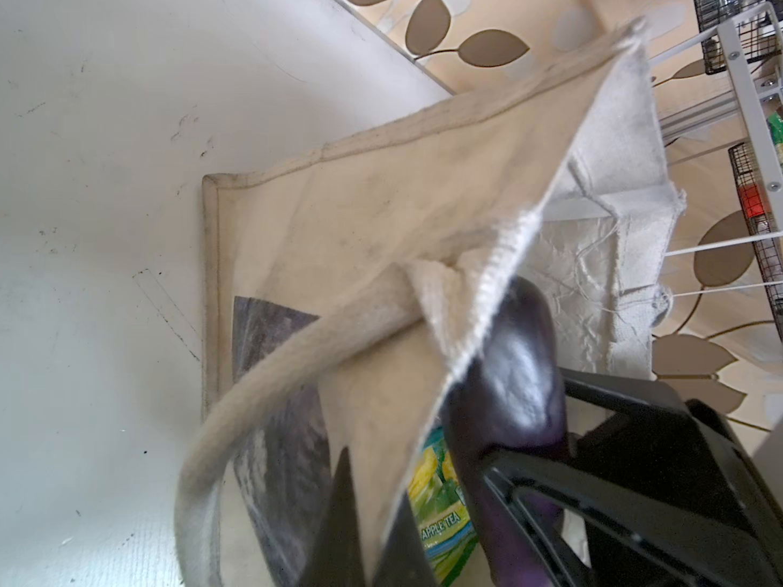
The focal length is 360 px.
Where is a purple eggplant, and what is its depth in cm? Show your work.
Pixel: (506, 407)
Edge pixels: (445, 437), (566, 429)
Span in the image = sqrt((566 - 445)^2 + (437 - 429)^2) = 121 px
Actual span ≈ 4.5 cm
Depth = focal length * actual span / span in the image = 360 * 4.5 / 121 = 13.4 cm
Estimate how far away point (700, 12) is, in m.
0.350
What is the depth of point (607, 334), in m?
0.248
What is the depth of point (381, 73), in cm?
51.6
